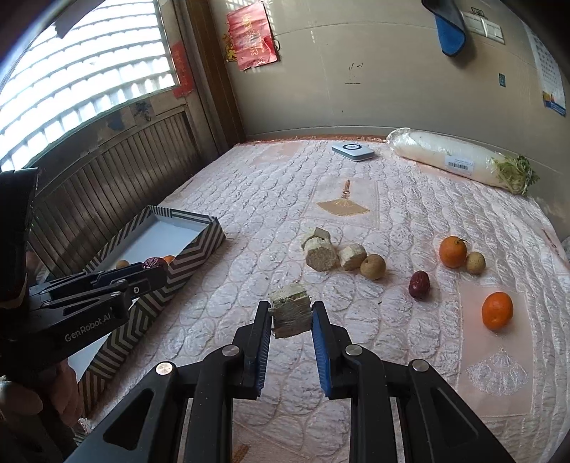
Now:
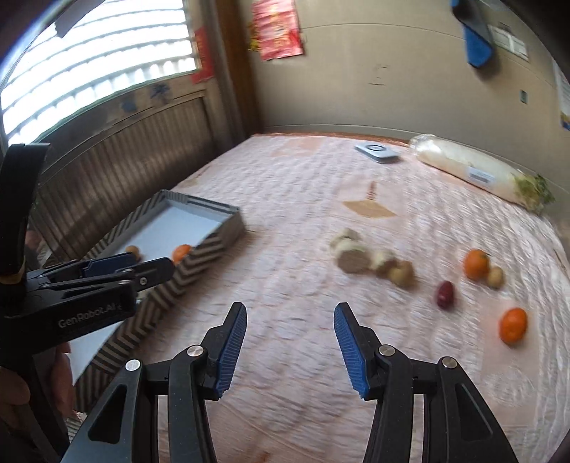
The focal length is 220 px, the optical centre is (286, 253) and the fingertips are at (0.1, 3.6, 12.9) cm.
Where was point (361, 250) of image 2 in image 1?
[328, 248]
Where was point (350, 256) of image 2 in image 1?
[317, 254]
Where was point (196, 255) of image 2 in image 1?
[178, 264]
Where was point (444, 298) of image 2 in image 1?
[418, 288]
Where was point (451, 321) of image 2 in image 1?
[427, 311]
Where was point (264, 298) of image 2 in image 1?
[240, 300]
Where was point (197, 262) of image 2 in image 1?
[180, 271]
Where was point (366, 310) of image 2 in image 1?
[337, 305]
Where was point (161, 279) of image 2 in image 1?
[153, 287]
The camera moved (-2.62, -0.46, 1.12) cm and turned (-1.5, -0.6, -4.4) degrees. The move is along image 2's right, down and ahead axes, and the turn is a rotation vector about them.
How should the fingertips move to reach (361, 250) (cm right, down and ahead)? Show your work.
Match in image 1: (328, 248)
Lens distortion: too large to triangulate
Estimated depth: about 19.5 cm
Right of the camera: about 7.0 cm
Down from the camera: about -0.2 cm
Offset = (right, down, depth) - fingertips = (7.0, -0.2, 19.5) - (0.1, 3.6, 12.9) = (6.9, -3.8, 6.6) cm
Between the fingers? no
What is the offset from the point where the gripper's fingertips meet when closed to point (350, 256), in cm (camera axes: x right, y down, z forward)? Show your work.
Match in image 1: (317, 254)
Lens distortion: small
With the camera's turn undone = (317, 254) rotated by (1.5, 0.6, 4.4) degrees = (319, 251)
Disparity in x = 319 - 350 = -31 px
Pixels from centre = 319 - 286 = 33 px
Depth = (focal length * move right - pixels from centre * move ahead) / disparity = (220 * (-2.62) - 33 * 1.12) / (-31) = (-576.4 - 36.96) / (-31) = -613.36 / (-31) = 19.8 cm
Right of the camera = (x - centre x) * depth / focal length = (350 - 286) * 19.8 / 220 = 5.8 cm
Down from the camera = (y - centre y) * depth / focal length = (256 - 253) * 19.8 / 220 = 0.3 cm
Offset = (right, down, depth) - fingertips = (5.8, 0.3, 19.8) - (0.1, 3.6, 12.9) = (5.7, -3.3, 6.9) cm
Between the fingers? no
